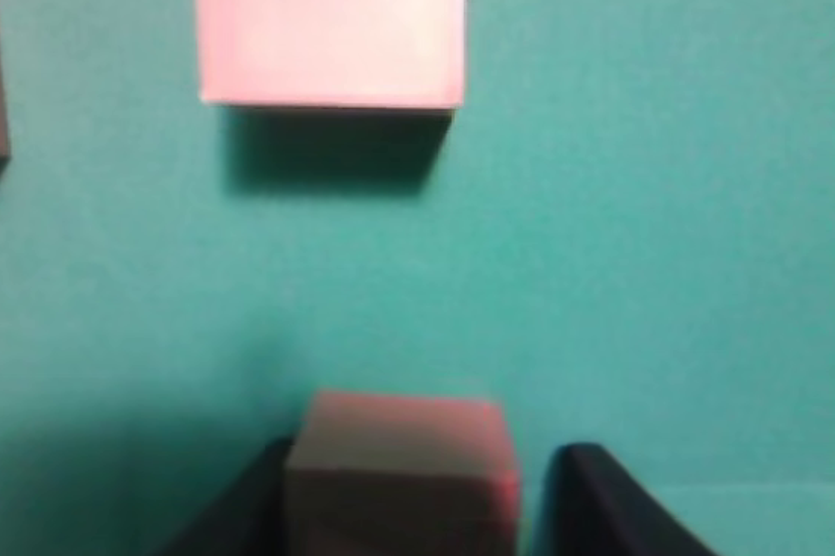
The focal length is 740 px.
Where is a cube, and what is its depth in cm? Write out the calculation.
Pixel: (402, 485)
Opposite edges: (288, 527), (516, 527)
Span in the image = 516 - 288 = 228 px
Actual span ≈ 2.9 cm
Distance from the camera = focal length × actual span / span in the image = 740 × 2.9 / 228 = 9.4 cm
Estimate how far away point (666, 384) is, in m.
0.123
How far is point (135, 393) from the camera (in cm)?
12.2
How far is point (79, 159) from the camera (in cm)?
11.6
